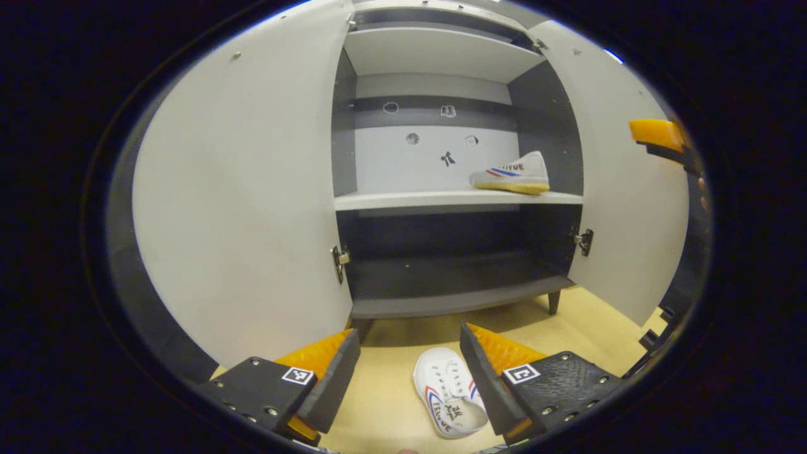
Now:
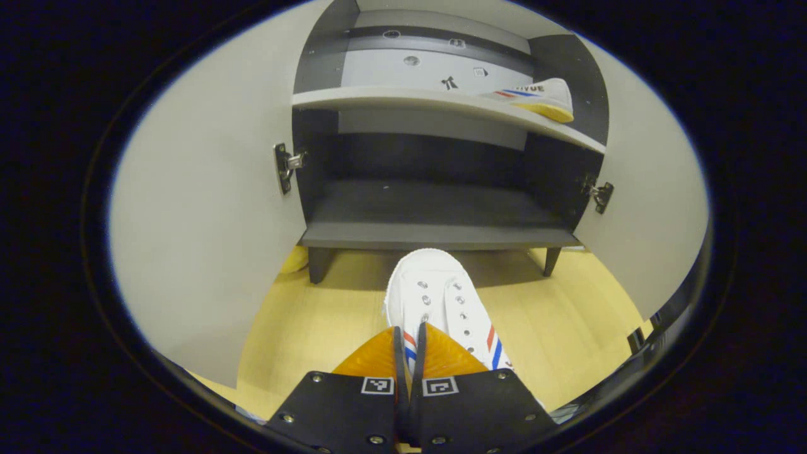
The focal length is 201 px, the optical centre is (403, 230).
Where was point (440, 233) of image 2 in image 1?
[459, 300]
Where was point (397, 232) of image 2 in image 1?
[424, 303]
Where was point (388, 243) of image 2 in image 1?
[417, 312]
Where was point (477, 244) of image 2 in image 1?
[490, 303]
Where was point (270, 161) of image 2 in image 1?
[329, 262]
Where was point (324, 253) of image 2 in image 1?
[365, 322]
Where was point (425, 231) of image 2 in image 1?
[446, 300]
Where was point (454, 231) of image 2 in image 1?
[470, 296]
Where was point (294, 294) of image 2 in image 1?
hidden
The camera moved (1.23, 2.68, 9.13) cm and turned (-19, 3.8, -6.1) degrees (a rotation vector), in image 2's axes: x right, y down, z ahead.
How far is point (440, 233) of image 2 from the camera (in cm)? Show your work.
Same point in image 1: (459, 300)
Lens distortion: too large to triangulate
Estimated depth ≈ 25.0 cm
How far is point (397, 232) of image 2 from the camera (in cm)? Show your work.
Same point in image 1: (424, 303)
Lens distortion: too large to triangulate
Estimated depth ≈ 25.0 cm
